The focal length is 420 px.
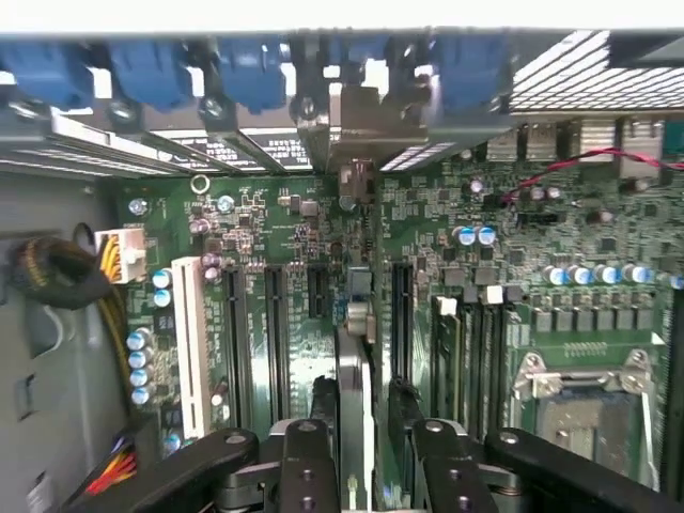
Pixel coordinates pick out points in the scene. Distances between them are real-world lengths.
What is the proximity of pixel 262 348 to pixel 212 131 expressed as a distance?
135mm

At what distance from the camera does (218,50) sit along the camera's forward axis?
0.08m

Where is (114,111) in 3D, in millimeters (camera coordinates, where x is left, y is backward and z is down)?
(49, -90, -32)

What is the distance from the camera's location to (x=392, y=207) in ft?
0.66

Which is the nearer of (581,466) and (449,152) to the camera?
(581,466)

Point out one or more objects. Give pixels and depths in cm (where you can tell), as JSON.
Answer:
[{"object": "gpu", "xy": [355, 369]}, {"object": "metal bracket", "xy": [362, 128], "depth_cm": 9.6}, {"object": "empty processor socket", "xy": [588, 410], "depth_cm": 21.6}]

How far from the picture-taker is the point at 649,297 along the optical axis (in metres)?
0.21

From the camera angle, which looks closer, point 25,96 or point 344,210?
point 25,96

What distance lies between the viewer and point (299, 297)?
206mm

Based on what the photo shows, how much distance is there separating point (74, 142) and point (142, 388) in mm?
136

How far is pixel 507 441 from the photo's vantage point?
0.320 feet

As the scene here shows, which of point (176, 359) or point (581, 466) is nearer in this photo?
point (581, 466)

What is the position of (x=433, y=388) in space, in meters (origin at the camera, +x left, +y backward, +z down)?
(-0.046, -0.211, 0.064)

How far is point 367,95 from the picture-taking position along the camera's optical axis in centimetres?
9.2

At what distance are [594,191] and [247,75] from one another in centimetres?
18.8

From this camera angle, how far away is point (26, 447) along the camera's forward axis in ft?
0.49

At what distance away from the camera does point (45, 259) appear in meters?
0.14

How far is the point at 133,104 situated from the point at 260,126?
0.089 feet
